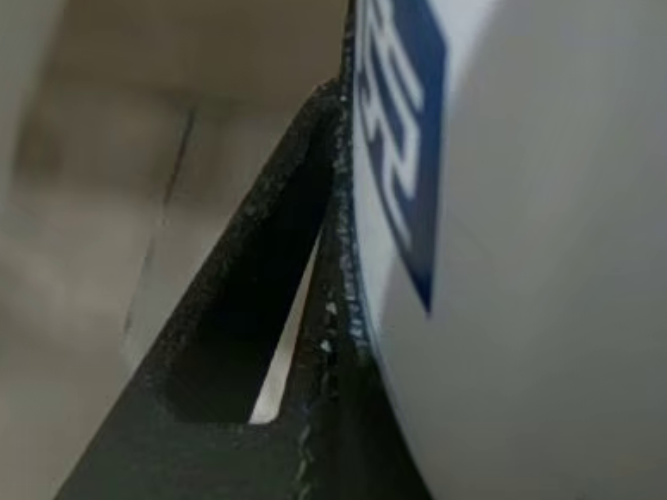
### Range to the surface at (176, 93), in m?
It's 0.647 m away.

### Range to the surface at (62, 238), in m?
It's 0.639 m away.

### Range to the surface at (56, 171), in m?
It's 0.661 m away.

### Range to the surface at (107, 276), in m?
It's 0.628 m away.

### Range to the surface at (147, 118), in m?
It's 0.675 m away.

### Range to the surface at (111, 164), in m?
It's 0.662 m away.

